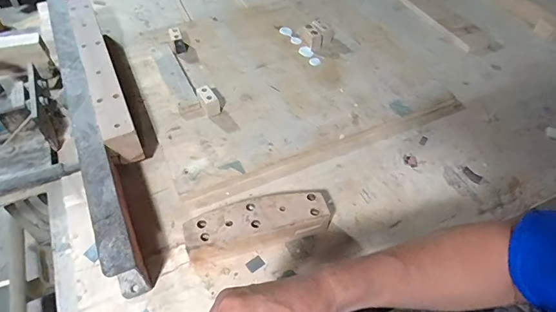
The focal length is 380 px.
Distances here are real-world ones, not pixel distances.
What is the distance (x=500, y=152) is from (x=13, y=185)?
100.3cm

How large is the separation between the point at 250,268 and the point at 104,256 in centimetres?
23.5

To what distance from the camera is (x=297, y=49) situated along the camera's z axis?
3.391 feet

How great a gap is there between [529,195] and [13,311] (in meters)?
1.501

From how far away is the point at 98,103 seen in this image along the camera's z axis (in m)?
0.759

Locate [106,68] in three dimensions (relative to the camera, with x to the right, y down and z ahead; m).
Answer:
(-0.375, -0.191, 0.825)

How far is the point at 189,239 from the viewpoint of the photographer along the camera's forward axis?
618 mm

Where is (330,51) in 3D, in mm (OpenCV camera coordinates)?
(143, -283, 1029)

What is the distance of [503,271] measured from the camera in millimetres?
376

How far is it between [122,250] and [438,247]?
438 mm

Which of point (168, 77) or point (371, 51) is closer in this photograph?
point (168, 77)

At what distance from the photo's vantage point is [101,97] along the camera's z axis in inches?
30.35

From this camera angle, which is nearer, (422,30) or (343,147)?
(343,147)

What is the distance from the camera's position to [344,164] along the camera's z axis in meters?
0.800

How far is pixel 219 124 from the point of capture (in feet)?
2.788

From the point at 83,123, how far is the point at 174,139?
0.585 ft

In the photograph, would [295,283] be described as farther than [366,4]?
No

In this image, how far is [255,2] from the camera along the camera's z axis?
4.260 feet

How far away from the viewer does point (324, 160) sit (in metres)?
0.805

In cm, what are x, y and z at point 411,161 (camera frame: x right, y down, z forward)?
(28.9, 1.2, 81.6)

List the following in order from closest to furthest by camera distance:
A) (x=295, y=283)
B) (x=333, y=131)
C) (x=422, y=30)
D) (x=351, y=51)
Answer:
(x=295, y=283) → (x=333, y=131) → (x=351, y=51) → (x=422, y=30)

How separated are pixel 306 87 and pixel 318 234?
0.397 metres

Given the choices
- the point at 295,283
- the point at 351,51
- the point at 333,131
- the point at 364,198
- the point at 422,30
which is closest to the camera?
the point at 295,283
